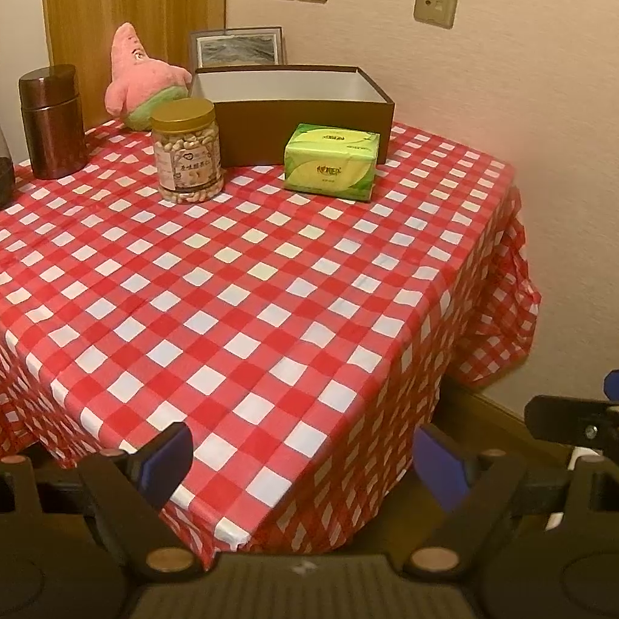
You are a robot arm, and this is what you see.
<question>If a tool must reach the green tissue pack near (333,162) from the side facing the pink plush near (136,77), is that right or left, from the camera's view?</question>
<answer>left</answer>
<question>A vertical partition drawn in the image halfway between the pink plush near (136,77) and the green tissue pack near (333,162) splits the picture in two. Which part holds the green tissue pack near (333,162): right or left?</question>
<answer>right</answer>
